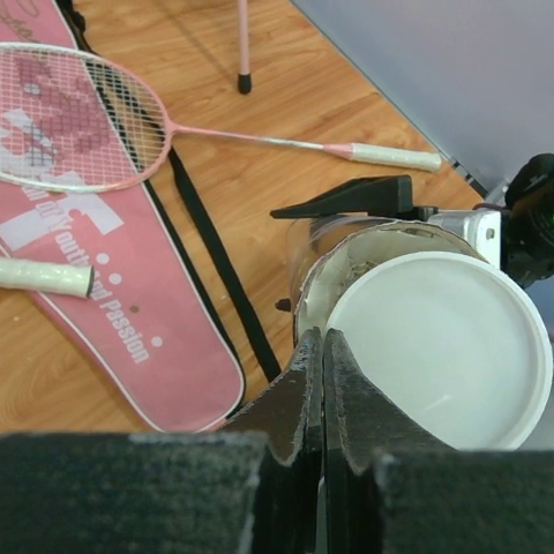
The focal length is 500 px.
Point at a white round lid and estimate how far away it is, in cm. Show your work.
Location: (436, 320)
Edge pixels: (372, 270), (538, 418)
Size in the image = √((538 - 372)² + (418 - 270)²) = 222 px
Real size ≈ 6.2 cm
Depth = focal length · real size / size in the image = 500 · 6.2 / 222 = 14.0 cm
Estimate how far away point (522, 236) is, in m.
0.334
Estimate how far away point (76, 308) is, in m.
0.452
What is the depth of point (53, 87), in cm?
54.8
